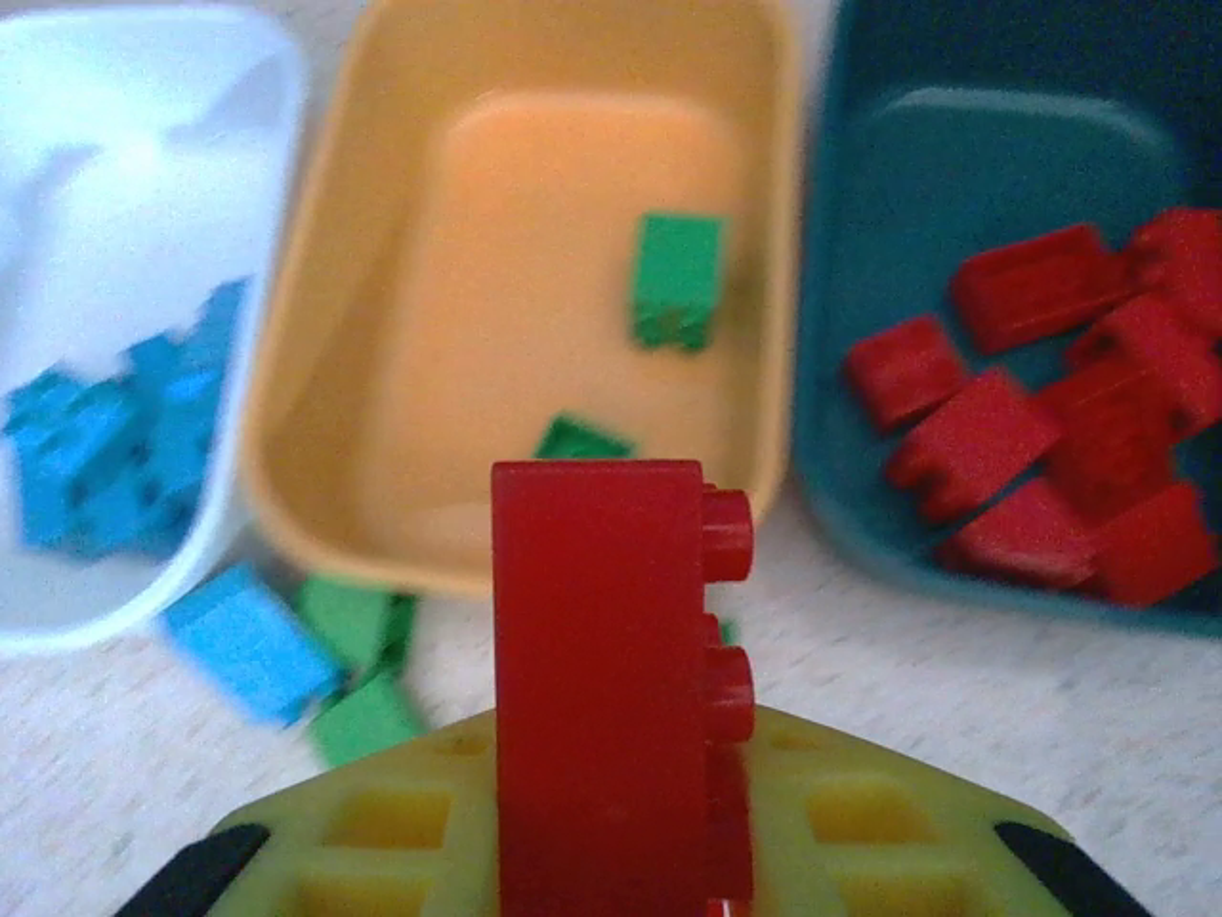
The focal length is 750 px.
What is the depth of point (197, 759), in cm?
26.2
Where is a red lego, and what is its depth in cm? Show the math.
Pixel: (1028, 291)
Opposite edges: (959, 312), (1123, 260)
Span in the image = √((1123 - 959)² + (312 - 260)²) = 172 px
Physical span ≈ 6.0 cm
Depth = focal length × physical span / span in the image = 750 × 6.0 / 172 = 26.2 cm
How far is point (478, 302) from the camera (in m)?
0.306
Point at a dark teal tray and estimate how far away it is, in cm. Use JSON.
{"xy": [982, 125], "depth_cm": 31.4}
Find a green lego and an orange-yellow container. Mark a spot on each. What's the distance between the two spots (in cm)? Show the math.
Green lego: pixel (676, 285), depth ≈ 26.7 cm
Orange-yellow container: pixel (503, 134), depth ≈ 33.1 cm
Offset across the image ≈ 11.0 cm
Depth offset = 33.1 - 26.7 = 6.4 cm
Distance = √(offset across the image² + depth offset²) = √(11.0² + 6.4²) = 12.7 cm
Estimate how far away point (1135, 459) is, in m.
0.242
